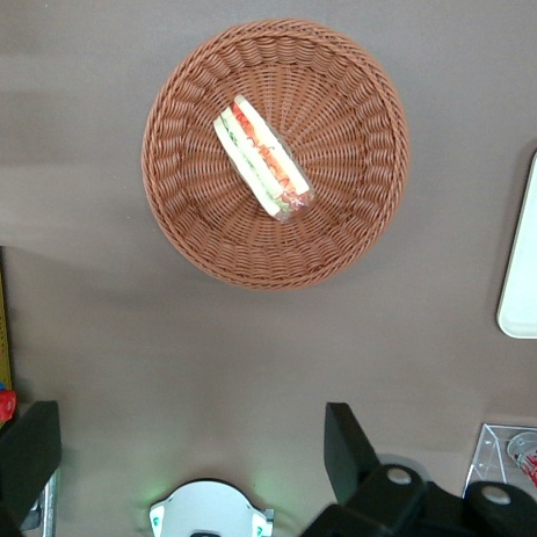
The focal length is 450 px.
left or right from the fingertips to the basket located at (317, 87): right
measured depth of the basket: 50.6 cm
required vertical end effector shift to the basket, wrist frame: 19.2 cm up
